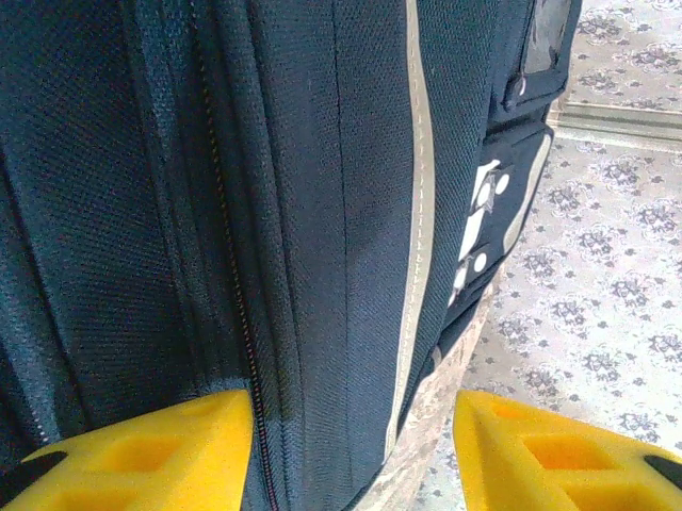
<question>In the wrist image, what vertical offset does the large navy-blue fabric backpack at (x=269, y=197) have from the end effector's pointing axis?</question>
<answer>Up: 47 millimeters</answer>
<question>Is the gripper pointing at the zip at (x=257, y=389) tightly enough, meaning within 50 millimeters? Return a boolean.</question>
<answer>True</answer>
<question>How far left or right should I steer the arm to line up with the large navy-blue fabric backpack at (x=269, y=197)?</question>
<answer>Left: 15 millimeters</answer>
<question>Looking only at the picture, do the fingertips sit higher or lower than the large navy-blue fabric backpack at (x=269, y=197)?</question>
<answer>Lower</answer>
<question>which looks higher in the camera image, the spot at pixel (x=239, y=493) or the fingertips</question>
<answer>The fingertips</answer>
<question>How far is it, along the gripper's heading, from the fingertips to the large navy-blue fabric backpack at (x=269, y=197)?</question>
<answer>About 8 millimeters</answer>
